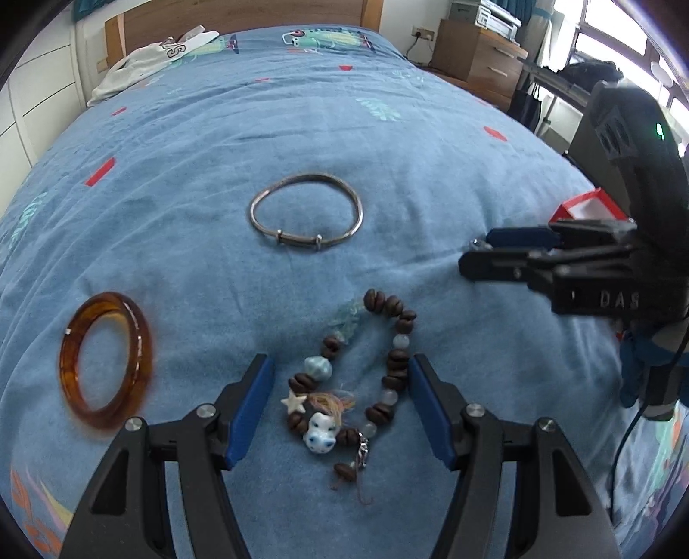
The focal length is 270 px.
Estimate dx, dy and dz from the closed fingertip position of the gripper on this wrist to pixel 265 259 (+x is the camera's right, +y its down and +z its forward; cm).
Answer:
(-4.0, -5.1, 0.6)

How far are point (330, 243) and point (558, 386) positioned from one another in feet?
0.536

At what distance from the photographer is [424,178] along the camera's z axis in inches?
7.66

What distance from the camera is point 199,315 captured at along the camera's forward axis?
0.115 meters

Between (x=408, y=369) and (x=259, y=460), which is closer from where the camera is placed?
(x=259, y=460)

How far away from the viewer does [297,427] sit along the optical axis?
0.317 feet

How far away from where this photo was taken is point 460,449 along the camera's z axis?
6.0cm

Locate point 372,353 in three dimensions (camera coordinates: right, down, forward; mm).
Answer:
(14, 29, 118)

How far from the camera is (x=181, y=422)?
63mm

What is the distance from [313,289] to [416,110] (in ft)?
1.133

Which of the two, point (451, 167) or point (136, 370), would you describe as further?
point (451, 167)

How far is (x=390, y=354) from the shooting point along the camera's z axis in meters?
0.116

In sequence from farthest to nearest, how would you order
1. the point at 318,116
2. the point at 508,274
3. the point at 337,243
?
the point at 318,116, the point at 337,243, the point at 508,274

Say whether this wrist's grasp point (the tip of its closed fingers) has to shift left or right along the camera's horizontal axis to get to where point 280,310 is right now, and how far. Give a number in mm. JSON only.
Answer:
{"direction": "left", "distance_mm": 28}

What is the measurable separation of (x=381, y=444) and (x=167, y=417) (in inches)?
3.78

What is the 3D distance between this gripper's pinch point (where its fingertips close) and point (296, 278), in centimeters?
4.6

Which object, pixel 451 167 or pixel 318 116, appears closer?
pixel 451 167

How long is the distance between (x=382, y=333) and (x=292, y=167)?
0.138 metres

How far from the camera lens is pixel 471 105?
421 mm

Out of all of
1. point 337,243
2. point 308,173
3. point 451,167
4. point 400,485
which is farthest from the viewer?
point 451,167

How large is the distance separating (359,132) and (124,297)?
0.803 feet

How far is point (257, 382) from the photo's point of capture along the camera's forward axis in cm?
9.1

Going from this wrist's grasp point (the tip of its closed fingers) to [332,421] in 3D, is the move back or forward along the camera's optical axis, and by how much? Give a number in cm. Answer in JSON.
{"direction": "back", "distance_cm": 3.1}

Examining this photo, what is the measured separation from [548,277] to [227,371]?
146 millimetres

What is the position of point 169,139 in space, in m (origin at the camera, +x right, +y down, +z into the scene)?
(-0.183, -0.160, 0.204)

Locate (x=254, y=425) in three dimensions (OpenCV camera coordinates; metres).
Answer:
(-0.031, 0.049, 0.083)

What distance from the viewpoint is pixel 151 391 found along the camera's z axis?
9.4 cm
